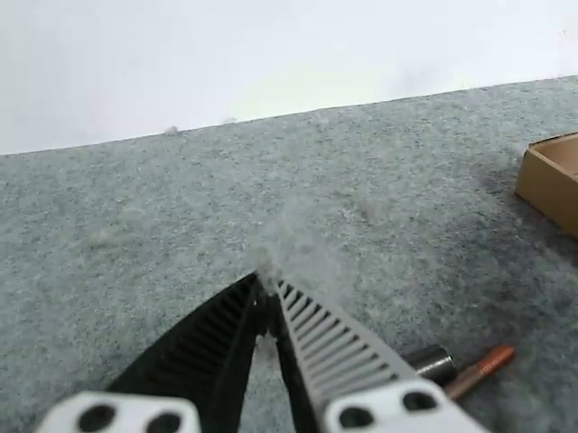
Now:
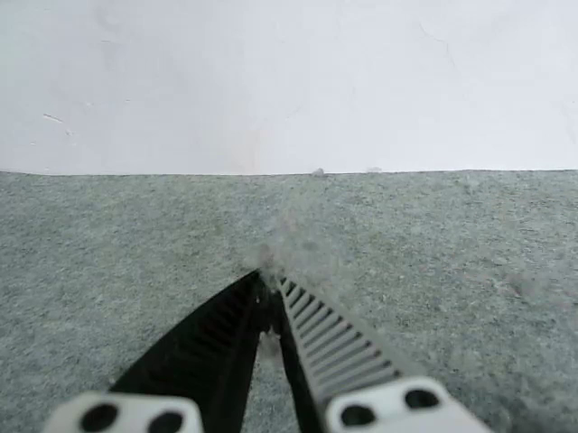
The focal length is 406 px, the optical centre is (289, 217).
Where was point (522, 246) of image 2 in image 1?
[367, 174]
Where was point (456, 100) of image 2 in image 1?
[295, 39]
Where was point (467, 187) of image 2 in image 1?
[318, 126]
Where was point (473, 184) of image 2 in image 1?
[324, 122]
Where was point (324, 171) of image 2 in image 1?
[178, 129]
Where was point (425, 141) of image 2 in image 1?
[274, 84]
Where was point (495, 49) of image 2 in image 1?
out of view
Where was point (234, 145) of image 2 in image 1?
[68, 112]
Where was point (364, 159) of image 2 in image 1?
[217, 110]
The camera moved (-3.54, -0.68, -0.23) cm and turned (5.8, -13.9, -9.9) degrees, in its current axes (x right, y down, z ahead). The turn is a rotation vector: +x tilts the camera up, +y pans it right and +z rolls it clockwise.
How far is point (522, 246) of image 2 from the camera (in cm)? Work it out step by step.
Match in image 1: (367, 174)
Lens distortion: small
With the camera's turn undone = (367, 174) rotated by (-5.8, 13.9, 9.9) degrees = (479, 238)
Parallax in x = 479 - 522 = -43 px
Pixels from centre = 479 - 289 = 190 px
Depth = (focal length × move right - pixels from centre × move ahead) / parallax = (406 × (-3.54) - 190 × (-0.23)) / (-43) = (-1437.24 - (-43.7)) / (-43) = -1393.54 / (-43) = 32.4 cm
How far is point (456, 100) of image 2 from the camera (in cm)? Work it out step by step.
Match in image 1: (295, 39)
Lens distortion: small
With the camera's turn undone = (295, 39) rotated by (-5.8, 13.9, 9.9) degrees = (421, 92)
Parallax in x = 421 - 456 = -35 px
Pixels from centre = 421 - 289 = 132 px
Depth = (focal length × move right - pixels from centre × move ahead) / parallax = (406 × (-3.54) - 132 × (-0.23)) / (-35) = (-1437.24 - (-30.36)) / (-35) = -1406.88 / (-35) = 40.2 cm
